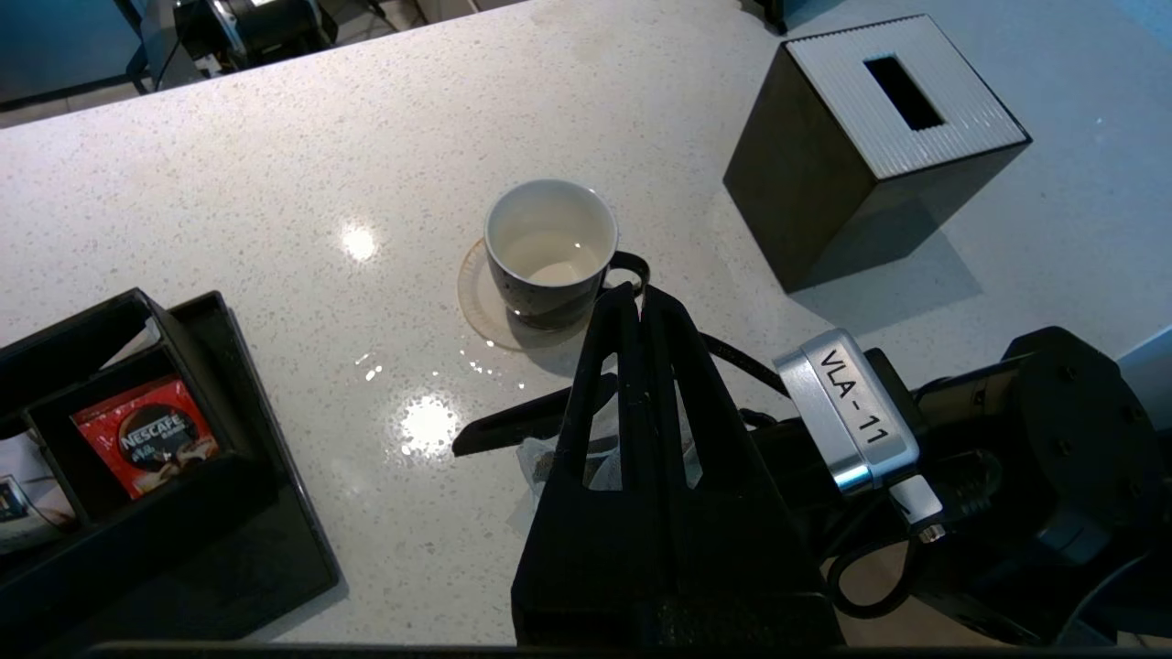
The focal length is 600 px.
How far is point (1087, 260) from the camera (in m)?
0.563
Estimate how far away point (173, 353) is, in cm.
36.6
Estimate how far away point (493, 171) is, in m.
0.549
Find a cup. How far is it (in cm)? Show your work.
Pixel: (551, 227)
Endpoints: (493, 279), (615, 222)
Apparent size = sqrt((615 - 493)^2 + (279 - 222)^2) = 135 px
Actual size ≈ 9.4 cm
Distance = focal length * actual size / apparent size = 600 * 9.4 / 135 = 41.8 cm
